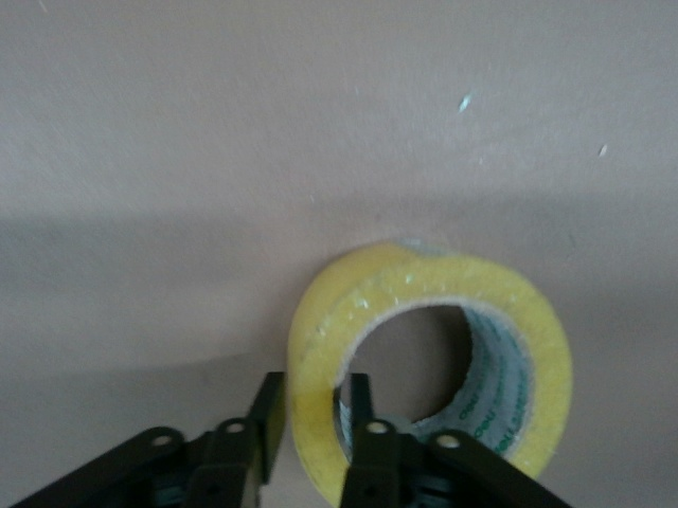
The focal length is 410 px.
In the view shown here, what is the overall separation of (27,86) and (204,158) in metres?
0.07

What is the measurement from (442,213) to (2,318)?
0.19 metres

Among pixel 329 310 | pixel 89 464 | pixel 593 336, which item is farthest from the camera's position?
pixel 593 336

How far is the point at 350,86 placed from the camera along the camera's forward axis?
17.5cm

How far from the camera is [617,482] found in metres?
0.23

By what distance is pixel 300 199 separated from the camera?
179 mm

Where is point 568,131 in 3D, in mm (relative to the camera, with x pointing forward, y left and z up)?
(194, -107, 60)

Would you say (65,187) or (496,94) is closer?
(65,187)

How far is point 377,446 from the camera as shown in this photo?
109mm

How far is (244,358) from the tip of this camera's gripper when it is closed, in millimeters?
43

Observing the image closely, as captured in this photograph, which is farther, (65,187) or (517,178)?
(517,178)

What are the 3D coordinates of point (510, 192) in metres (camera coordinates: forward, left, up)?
(0.193, -0.079, 0.031)

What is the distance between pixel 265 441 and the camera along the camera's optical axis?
12.4 cm

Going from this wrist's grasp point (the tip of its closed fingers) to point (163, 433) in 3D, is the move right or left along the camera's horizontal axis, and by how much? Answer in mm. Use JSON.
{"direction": "left", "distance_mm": 38}

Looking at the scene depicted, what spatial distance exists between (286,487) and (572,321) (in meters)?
0.17

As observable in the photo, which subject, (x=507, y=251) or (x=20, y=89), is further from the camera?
(x=507, y=251)

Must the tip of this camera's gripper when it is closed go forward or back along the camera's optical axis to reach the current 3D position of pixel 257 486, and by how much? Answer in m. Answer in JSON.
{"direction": "back", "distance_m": 0.051}

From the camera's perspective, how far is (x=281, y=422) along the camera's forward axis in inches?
5.95

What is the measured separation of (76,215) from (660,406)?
308 millimetres

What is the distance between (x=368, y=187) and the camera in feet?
0.60

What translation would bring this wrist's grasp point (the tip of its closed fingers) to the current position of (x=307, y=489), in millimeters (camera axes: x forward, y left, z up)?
(36, 7, -51)

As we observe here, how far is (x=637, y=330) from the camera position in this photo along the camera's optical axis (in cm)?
21.7

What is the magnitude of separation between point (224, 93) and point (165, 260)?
7.4 centimetres

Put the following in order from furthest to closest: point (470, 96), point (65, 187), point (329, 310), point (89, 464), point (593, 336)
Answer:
point (593, 336)
point (470, 96)
point (65, 187)
point (329, 310)
point (89, 464)

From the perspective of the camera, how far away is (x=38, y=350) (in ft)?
0.56

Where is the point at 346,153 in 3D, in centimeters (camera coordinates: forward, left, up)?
(17.9, -0.2, 4.6)
